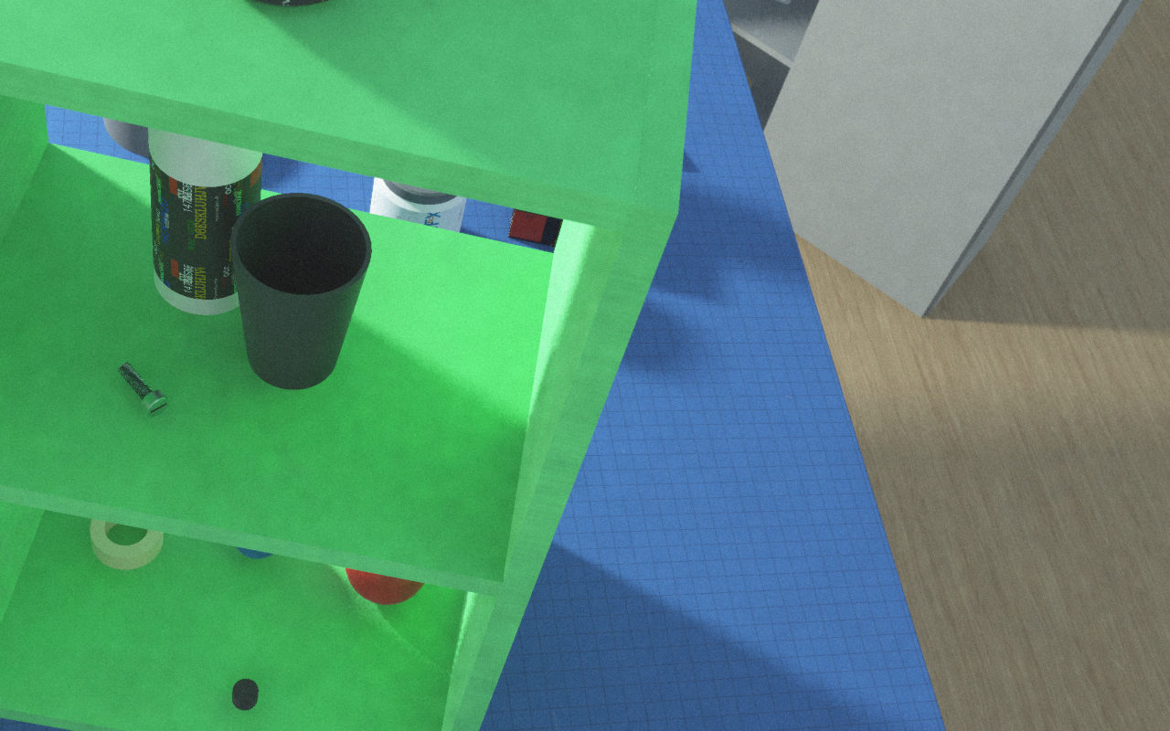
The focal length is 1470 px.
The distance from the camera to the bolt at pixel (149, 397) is 82.2 centimeters.
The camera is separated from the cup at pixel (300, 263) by 85.5 centimeters.
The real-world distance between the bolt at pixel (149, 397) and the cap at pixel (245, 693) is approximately 32.3 centimeters.
